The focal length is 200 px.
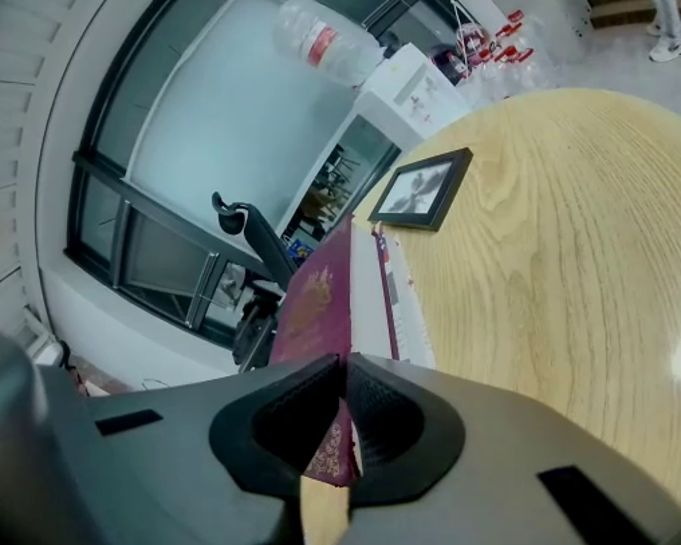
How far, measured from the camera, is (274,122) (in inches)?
41.38

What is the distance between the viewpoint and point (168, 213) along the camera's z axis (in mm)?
1099

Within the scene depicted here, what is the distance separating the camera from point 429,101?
0.607 meters

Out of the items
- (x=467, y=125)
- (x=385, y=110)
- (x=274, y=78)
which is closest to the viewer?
(x=467, y=125)

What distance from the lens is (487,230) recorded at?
0.488 ft

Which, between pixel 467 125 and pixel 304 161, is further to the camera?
pixel 304 161

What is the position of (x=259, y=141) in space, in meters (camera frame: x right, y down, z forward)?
(-0.525, -0.821, 1.092)

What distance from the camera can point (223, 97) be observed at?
901 mm

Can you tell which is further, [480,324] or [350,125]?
[350,125]

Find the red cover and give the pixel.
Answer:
(319, 289)

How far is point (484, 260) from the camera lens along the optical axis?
0.142 metres

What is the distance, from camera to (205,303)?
1.488 metres

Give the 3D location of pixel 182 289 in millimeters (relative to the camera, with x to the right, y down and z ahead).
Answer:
(-1441, 182, 1621)

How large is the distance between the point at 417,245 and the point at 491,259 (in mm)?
91

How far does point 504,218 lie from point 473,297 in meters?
0.073

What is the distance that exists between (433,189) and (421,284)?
4.81 inches

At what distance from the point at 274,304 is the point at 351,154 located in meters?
1.418

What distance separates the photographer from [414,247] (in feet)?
0.734
